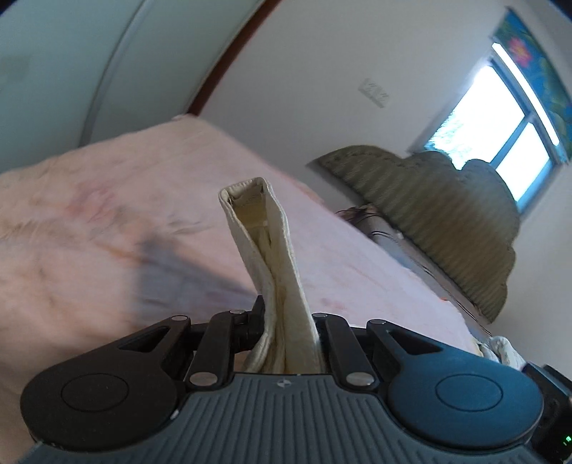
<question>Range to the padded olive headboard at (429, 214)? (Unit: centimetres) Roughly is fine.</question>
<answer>Around 149cm.</answer>
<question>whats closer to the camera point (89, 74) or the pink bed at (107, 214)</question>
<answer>Should be the pink bed at (107, 214).</answer>
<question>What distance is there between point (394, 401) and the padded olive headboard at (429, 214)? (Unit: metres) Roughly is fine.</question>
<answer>About 1.71m, straight-line.</answer>
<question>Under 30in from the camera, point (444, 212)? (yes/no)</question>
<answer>no</answer>
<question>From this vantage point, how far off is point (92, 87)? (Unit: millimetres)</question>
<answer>Roughly 520mm from the viewpoint.</answer>
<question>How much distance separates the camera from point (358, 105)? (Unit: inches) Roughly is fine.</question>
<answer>Depth: 51in.</answer>
